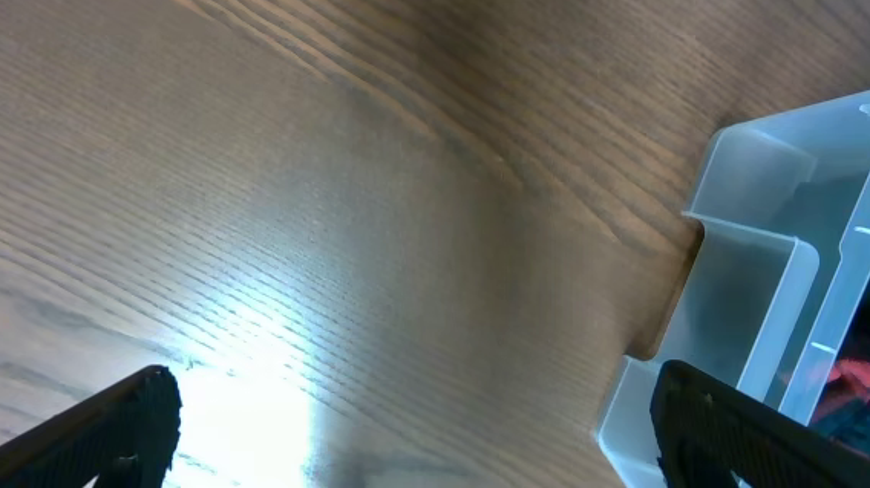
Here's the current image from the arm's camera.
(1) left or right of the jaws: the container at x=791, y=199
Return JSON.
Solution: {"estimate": "right"}
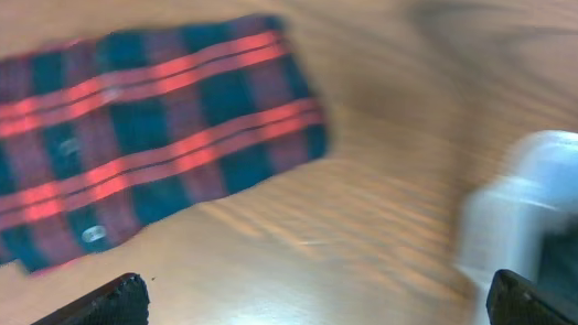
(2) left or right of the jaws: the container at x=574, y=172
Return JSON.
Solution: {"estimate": "right"}
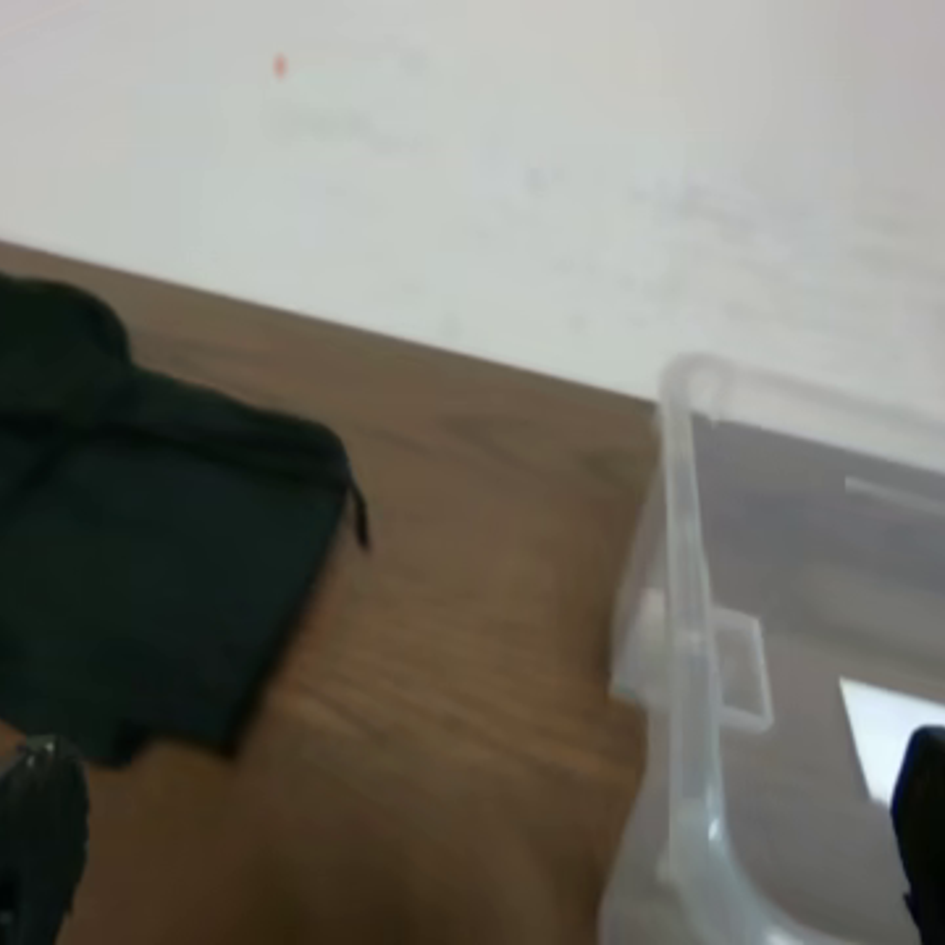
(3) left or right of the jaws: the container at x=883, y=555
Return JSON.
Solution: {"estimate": "right"}
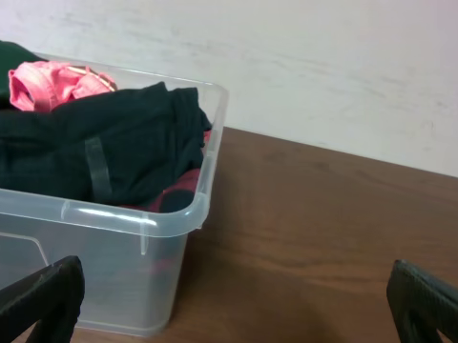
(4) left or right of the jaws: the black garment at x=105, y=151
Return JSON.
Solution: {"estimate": "left"}
